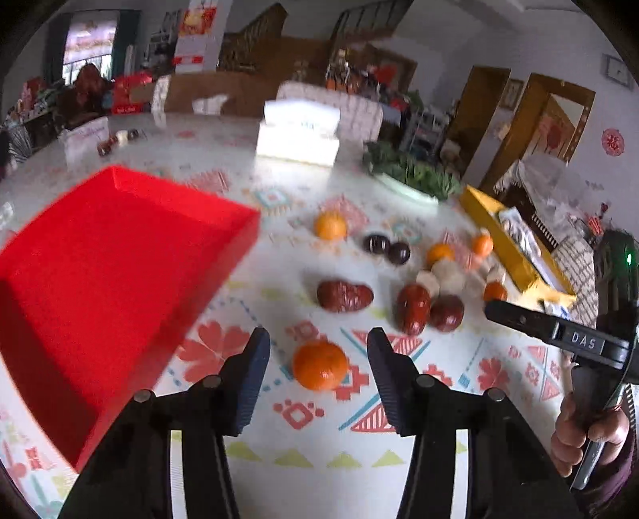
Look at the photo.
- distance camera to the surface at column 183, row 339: 13.9 cm
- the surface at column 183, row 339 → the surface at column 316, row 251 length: 14.7 cm
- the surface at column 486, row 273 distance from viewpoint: 30.9 cm
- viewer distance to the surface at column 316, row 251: 24.1 cm
